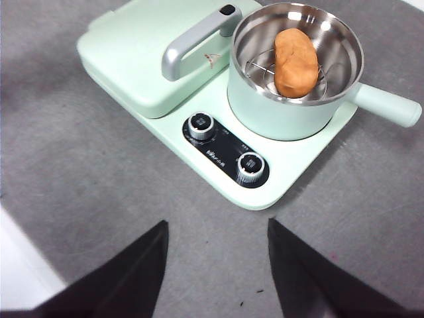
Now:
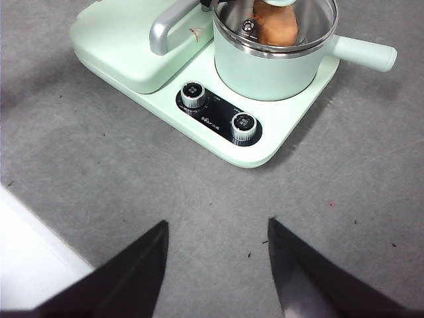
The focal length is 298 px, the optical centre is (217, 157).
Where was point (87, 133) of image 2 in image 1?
[87, 149]
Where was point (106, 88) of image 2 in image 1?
[112, 102]
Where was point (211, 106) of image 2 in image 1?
[218, 139]
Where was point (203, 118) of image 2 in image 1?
[208, 151]
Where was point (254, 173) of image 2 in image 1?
[255, 213]
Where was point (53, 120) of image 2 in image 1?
[54, 131]
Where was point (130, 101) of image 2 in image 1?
[136, 118]
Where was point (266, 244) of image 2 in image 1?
[261, 293]
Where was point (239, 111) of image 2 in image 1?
[247, 149]
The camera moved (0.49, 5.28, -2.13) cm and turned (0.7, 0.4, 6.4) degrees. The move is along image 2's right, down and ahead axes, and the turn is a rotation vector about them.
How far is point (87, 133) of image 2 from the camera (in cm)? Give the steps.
Match in image 1: (87, 149)
Lens distortion: small
With the camera's turn undone = (87, 149) rotated by (-0.7, -0.4, -6.4) degrees = (85, 167)
Parallax in y = 167 - 133 = 34 px
Pixels from centre = 167 - 157 = 10 px
Depth = (focal length · move down - pixels from centre · move ahead) / parallax = (298 · 5.28 - 10 · (-2.13)) / 34 = (1573.44 - (-21.3)) / 34 = 1594.74 / 34 = 46.9 cm
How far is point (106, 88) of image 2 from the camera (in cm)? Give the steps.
Match in image 1: (112, 102)
Lens distortion: small
With the camera's turn undone = (112, 102) rotated by (-0.7, -0.4, -6.4) degrees = (105, 118)
Parallax in y = 118 - 88 = 30 px
Pixels from centre = 118 - 157 = -39 px
Depth = (focal length · move down - pixels from centre · move ahead) / parallax = (298 · 5.28 - (-39) · (-2.13)) / 30 = (1573.44 - 83.07) / 30 = 1490.37 / 30 = 49.7 cm
